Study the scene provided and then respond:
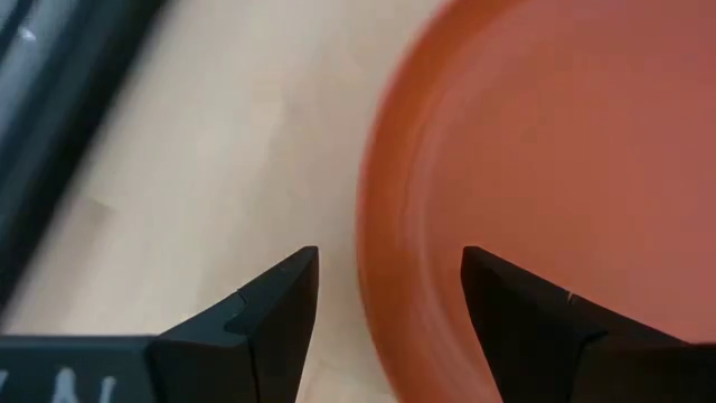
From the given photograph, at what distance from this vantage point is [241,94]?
124 millimetres

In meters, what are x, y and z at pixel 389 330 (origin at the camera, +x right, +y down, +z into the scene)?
(0.009, 0.039, 0.113)

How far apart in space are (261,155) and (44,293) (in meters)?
0.09

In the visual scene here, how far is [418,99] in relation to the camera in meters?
0.12

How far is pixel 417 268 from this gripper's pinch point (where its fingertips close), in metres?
0.01

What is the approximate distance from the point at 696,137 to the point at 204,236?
16.6 cm

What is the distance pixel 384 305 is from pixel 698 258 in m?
0.10

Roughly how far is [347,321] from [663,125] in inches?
4.84

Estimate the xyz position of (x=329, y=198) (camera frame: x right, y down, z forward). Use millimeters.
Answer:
(-10, -2, 119)

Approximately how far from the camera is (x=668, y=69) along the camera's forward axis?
0.12m

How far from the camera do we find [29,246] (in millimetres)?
118

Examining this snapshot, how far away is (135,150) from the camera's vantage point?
0.12m

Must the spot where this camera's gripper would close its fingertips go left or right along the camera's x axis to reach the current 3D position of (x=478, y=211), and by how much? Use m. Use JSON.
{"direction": "right", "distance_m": 0.029}

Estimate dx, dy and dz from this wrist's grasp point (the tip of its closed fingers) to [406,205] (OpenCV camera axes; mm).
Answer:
(5, -19, 9)

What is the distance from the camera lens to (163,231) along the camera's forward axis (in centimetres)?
11.9

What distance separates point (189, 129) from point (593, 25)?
14.2cm

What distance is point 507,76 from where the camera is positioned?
0.12 m

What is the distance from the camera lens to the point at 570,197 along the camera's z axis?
11.9 centimetres

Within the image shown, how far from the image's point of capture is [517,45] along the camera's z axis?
0.12m

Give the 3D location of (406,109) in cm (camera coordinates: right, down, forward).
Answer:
(1.5, -3.2, 12.0)

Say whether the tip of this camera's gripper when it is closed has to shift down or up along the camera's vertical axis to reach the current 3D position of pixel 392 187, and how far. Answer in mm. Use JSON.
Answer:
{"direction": "up", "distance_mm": 25}
